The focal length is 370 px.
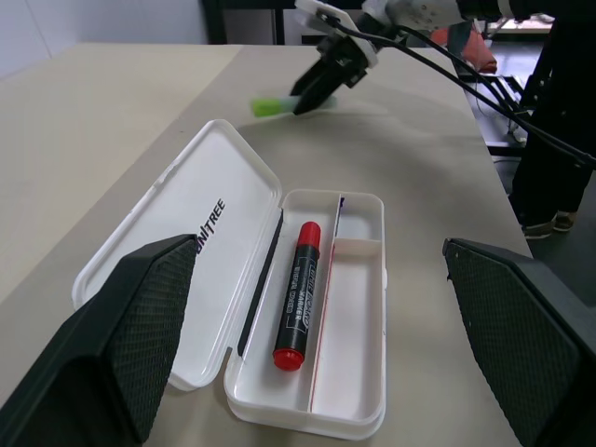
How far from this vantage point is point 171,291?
0.272ft

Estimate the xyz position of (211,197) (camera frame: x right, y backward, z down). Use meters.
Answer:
(-0.058, -0.248, -0.018)

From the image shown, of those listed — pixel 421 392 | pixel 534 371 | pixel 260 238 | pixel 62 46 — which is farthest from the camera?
pixel 62 46

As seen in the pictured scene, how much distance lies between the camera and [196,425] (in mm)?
192

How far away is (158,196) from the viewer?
0.690 feet

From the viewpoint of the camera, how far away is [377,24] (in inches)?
15.64

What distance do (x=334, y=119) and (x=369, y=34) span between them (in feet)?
0.34

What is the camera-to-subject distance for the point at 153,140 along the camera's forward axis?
0.42 meters

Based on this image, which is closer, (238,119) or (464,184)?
(464,184)

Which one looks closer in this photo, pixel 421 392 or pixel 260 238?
pixel 421 392

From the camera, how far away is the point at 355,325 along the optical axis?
0.23 metres

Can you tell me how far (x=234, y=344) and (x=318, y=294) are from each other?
0.07 m

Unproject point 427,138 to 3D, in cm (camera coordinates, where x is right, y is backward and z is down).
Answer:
(14.7, -41.5, -9.8)

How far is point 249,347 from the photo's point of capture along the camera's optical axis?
0.22 meters

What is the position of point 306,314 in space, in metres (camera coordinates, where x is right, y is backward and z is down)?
(0.006, -0.225, 0.055)

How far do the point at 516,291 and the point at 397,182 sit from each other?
287 mm

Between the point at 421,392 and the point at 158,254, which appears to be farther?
the point at 421,392

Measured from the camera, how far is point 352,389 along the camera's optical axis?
199mm

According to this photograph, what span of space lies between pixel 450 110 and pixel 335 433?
1.373ft

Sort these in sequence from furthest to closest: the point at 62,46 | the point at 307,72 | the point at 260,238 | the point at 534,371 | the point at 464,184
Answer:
the point at 62,46
the point at 307,72
the point at 464,184
the point at 260,238
the point at 534,371

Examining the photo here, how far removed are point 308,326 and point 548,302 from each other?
0.18 m

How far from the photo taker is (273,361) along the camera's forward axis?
21.4 cm

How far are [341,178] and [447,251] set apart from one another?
256mm
